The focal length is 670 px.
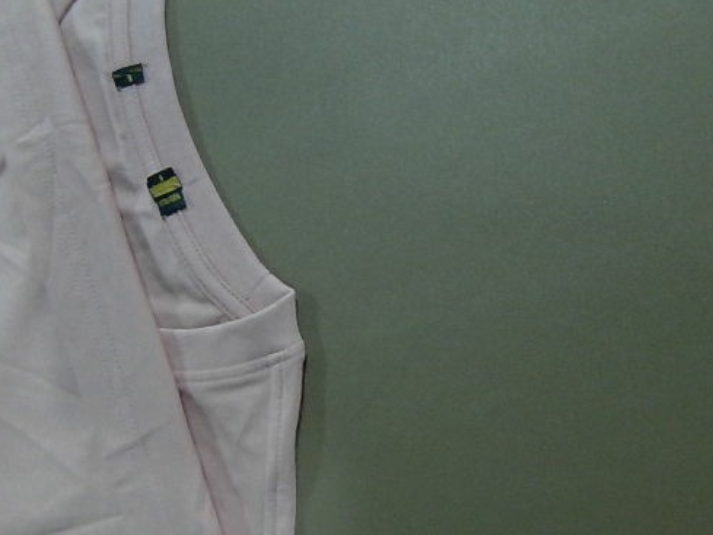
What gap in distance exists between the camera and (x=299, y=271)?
0.828 feet

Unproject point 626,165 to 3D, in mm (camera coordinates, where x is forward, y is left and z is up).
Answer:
(238, -94, 35)

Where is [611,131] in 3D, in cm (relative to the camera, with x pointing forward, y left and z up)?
(24.0, -8.9, 4.7)

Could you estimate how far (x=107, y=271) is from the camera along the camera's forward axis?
25.7cm

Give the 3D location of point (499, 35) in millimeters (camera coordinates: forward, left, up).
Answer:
(249, -52, 84)

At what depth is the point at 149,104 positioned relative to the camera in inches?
10.44

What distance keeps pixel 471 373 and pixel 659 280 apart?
71 millimetres

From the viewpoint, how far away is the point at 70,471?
0.845 ft

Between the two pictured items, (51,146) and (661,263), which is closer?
(661,263)

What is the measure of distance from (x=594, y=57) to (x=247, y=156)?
0.13m

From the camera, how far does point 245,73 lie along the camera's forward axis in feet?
0.86

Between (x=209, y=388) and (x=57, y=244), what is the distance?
8.3 centimetres

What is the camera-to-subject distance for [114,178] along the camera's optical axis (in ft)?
0.87

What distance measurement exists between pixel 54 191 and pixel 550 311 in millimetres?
194

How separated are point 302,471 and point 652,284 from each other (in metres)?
0.14

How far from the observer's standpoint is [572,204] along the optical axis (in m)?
0.24

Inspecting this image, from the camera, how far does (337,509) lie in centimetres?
24.3

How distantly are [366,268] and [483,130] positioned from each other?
0.214 ft

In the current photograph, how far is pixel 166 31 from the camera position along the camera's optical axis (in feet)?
0.88

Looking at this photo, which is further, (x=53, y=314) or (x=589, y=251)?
(x=53, y=314)
